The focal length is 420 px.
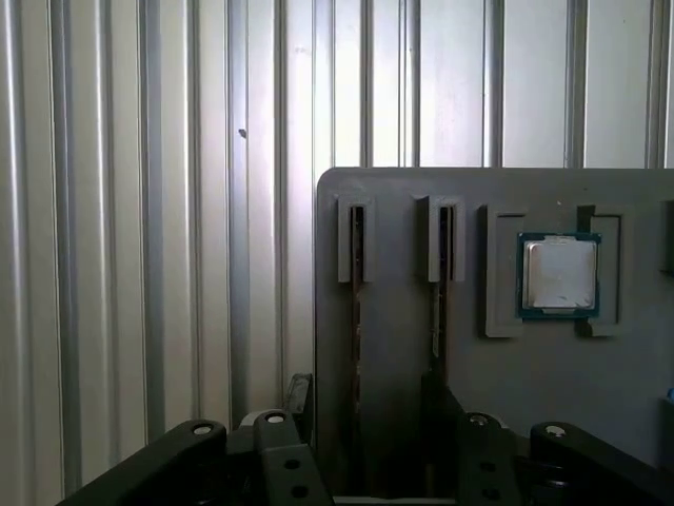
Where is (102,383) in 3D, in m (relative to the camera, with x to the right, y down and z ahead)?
(-0.112, 0.060, 0.197)

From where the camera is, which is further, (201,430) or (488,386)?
(488,386)

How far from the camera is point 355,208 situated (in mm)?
163

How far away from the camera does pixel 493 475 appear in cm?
8.5

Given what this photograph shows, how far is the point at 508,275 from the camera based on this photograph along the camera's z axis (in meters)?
0.18

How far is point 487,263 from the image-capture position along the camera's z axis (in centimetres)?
18.0

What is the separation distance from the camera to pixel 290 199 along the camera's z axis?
19.5 centimetres

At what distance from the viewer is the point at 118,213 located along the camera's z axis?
19.3cm

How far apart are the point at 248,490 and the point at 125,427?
0.12 meters

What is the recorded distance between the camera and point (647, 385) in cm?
19.2

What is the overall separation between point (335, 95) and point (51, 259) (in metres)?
0.15

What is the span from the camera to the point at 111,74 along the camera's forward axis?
0.19 meters

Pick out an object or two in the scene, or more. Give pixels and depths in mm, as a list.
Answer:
- ram (357, 307): 183 mm
- ribbed metal table (125, 211): 193 mm
- silver-lidded processor chip (560, 275): 178 mm

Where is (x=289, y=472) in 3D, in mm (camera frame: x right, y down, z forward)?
(-10, 44, 85)

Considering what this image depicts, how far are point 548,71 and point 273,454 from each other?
0.20 metres

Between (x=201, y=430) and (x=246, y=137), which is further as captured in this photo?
(x=246, y=137)

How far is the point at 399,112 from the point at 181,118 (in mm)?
101
